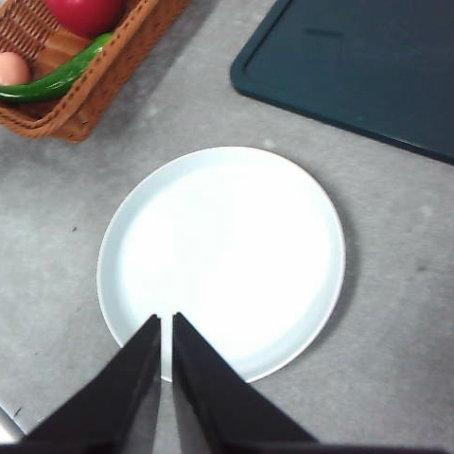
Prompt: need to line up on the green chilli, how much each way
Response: Pointing the fingers straight at the green chilli calls for a shift of 11.7 cm to the left and 5.0 cm up.

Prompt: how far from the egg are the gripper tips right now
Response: Measured at the fingertips, my distance to the egg is 41.8 cm.

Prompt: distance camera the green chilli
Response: As far as I can tell, the green chilli is 43.2 cm from the camera.

